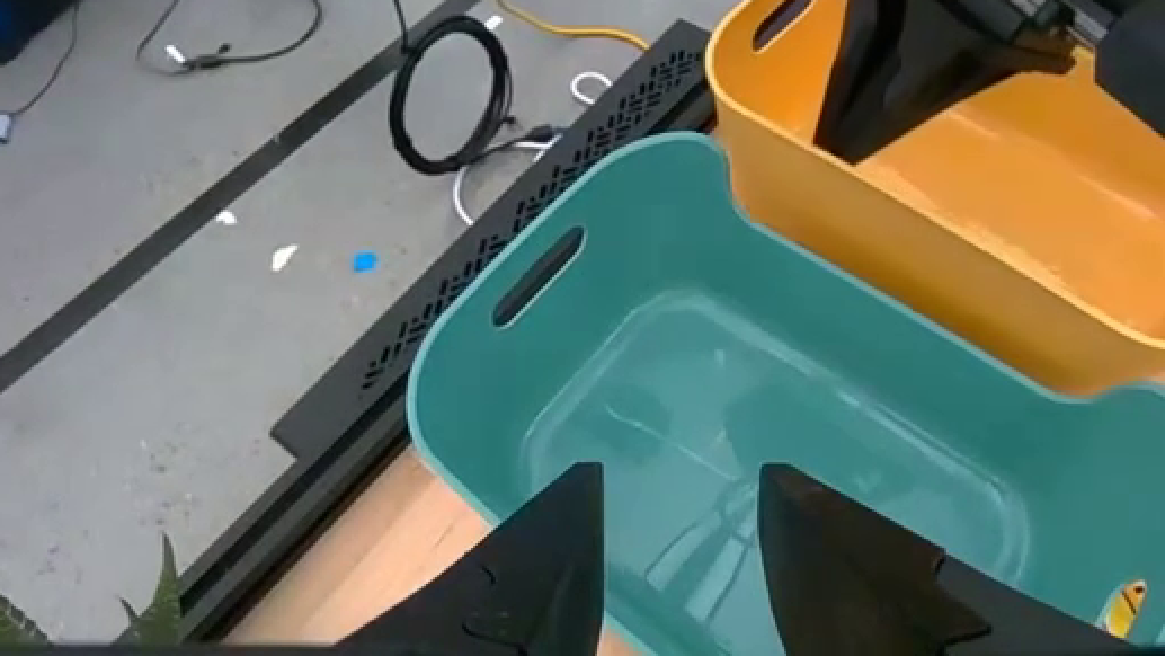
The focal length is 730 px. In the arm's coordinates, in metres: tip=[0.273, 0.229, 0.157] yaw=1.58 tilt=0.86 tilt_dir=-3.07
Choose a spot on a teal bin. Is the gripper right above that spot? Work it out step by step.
Teal bin: pixel (577, 222)
Going straight down, the gripper lands at: (695, 647)
Gap right in the image ~ -0.035 m
Gap up in the image ~ 0.128 m
Image right, in the arm's axes = (cos(yaw), sin(yaw)) = (cos(1.58), sin(1.58)) = (-0.009, 1.000)
Image up, in the arm's axes = (-sin(yaw), cos(yaw)) = (-1.000, -0.009)
Move = gap right * image right + gap up * image up = -0.035 * (-0.009, 1.000) + 0.128 * (-1.000, -0.009) = (-0.128, -0.036) m
Target = tip + move = (0.273, 0.229) + (-0.128, -0.036) = (0.145, 0.193) m
Length of the move = sqrt((-0.128)**2 + (-0.036)**2) = 0.133 m
Lined up (within 0.02 m)? 0.133 >= 0.02, so no
